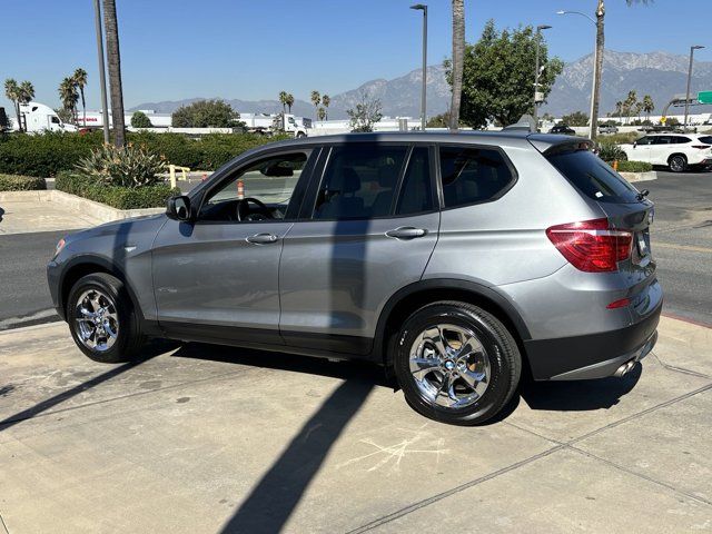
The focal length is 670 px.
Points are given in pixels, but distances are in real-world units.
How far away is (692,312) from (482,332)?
4206 mm

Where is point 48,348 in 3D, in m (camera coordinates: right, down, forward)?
(-2.74, 0.73, 5.95)

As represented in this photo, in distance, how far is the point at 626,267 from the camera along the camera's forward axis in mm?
3928

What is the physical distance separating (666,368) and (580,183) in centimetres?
211

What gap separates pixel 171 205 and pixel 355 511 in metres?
2.74

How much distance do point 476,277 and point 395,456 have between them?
1.13m

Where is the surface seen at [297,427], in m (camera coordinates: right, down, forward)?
(-0.37, 1.01, 4.21)

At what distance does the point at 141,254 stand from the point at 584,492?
356 cm

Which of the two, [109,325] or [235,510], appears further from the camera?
[109,325]

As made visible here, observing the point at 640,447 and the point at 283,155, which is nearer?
the point at 640,447

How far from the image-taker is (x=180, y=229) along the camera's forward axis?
199 inches

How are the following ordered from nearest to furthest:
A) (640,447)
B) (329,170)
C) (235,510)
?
(235,510), (640,447), (329,170)

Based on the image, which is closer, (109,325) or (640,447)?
(640,447)

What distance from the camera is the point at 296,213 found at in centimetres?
463

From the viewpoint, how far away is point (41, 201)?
18797mm

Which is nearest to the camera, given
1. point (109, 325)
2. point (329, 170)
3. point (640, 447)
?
point (640, 447)

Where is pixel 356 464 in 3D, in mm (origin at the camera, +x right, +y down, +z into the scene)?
(3, 1099, 3723)

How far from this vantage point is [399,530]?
3080mm

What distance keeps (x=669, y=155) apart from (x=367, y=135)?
93.6ft

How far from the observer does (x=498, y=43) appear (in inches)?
1646

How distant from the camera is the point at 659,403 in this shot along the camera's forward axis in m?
4.55

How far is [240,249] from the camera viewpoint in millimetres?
4746

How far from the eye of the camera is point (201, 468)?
12.1 ft
